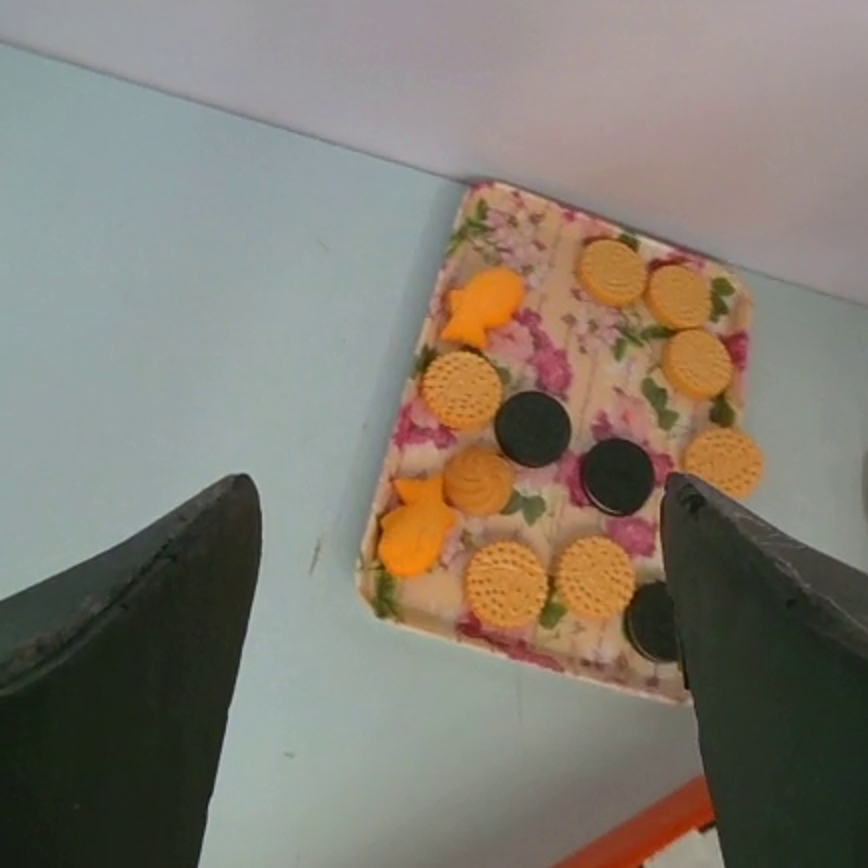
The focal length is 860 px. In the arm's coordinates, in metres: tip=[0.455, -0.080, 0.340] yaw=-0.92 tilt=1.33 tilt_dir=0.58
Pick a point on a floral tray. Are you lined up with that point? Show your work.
Floral tray: pixel (573, 349)
Spot straight below the gripper: (286, 687)
Offset right in the image ≈ 0.162 m
Offset up in the image ≈ 0.210 m
Image right, in the arm's axes = (cos(yaw), sin(yaw)) = (cos(-0.92), sin(-0.92)) = (0.606, -0.796)
Image up, in the arm's axes = (-sin(yaw), cos(yaw)) = (0.796, 0.606)
Move = offset right × image right + offset up × image up = 0.162 × (0.606, -0.796) + 0.210 × (0.796, 0.606) = (0.265, -0.002) m
Goal = tip + move = (0.455, -0.080) + (0.265, -0.002) = (0.720, -0.082) m
Distance to move = √(0.265² + (-0.002)²) = 0.265 m
Lined up (within 0.02 m)? 0.265 ≥ 0.02, so no
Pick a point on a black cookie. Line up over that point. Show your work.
Black cookie: pixel (531, 423)
Spot straight below the gripper: (286, 687)
Offset right in the image ≈ 0.129 m
Offset up in the image ≈ 0.151 m
Image right, in the arm's axes = (cos(yaw), sin(yaw)) = (cos(-0.92), sin(-0.92)) = (0.606, -0.796)
Image up, in the arm's axes = (-sin(yaw), cos(yaw)) = (0.796, 0.606)
Move = offset right × image right + offset up × image up = 0.129 × (0.606, -0.796) + 0.151 × (0.796, 0.606) = (0.198, -0.011) m
Goal = tip + move = (0.455, -0.080) + (0.198, -0.011) = (0.653, -0.091) m
Distance to move = √(0.198² + (-0.011)²) = 0.198 m
Lined up to begin with (within 0.02 m)? 0.198 ≥ 0.02, so no
